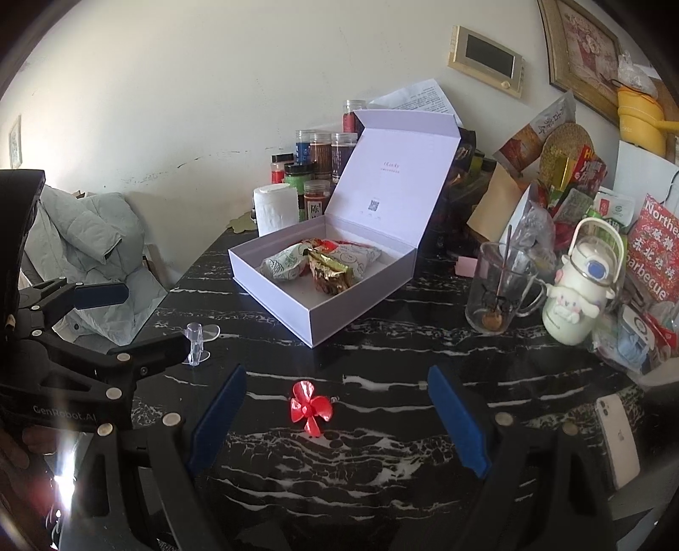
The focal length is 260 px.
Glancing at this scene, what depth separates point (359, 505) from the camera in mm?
168

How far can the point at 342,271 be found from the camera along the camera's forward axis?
0.322 m

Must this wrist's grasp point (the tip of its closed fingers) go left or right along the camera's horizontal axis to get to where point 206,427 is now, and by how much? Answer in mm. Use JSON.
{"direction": "left", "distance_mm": 44}

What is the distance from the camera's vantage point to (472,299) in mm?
330

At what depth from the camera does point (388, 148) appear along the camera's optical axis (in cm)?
45.5

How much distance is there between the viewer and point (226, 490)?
17.1 cm

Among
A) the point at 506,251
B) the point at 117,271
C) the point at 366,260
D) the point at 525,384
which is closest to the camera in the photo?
the point at 525,384

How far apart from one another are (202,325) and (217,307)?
0.143 feet

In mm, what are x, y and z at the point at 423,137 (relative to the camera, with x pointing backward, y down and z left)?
(-410, -296, -165)

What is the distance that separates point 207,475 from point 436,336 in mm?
320

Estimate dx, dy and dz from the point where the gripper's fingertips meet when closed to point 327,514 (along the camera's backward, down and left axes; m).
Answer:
(-0.032, 0.150, 0.009)

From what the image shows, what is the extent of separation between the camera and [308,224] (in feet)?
1.693

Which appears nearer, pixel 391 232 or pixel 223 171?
pixel 391 232

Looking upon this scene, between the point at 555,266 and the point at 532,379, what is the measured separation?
242 millimetres

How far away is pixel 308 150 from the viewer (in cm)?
58.7

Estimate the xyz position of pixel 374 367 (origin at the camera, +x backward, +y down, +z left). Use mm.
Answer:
(-294, 87, -44)

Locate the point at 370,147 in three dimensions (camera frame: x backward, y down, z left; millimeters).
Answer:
(-482, -305, -70)

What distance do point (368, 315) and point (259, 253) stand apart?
233mm

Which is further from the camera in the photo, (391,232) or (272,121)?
(272,121)

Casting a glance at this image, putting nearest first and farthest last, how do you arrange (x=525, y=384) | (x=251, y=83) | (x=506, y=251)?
(x=525, y=384), (x=506, y=251), (x=251, y=83)

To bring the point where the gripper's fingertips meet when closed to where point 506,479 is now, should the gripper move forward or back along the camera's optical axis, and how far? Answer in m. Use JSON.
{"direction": "back", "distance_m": 0.085}

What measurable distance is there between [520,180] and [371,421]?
0.688m

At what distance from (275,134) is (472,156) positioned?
0.516 m

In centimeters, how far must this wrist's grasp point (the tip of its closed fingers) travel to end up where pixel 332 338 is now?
20.6

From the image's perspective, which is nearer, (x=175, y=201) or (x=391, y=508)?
(x=391, y=508)

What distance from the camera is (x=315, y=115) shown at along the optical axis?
1.898ft

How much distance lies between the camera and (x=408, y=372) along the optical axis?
28.6 cm
